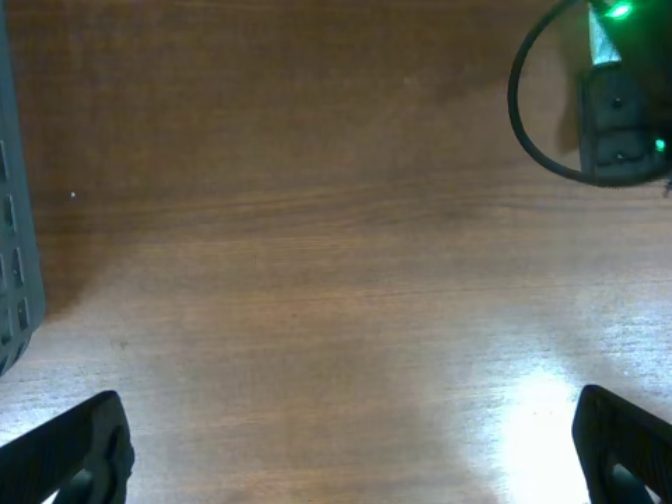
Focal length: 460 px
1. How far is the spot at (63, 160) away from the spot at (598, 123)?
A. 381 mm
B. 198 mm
A
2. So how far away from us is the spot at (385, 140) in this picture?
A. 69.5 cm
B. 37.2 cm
B
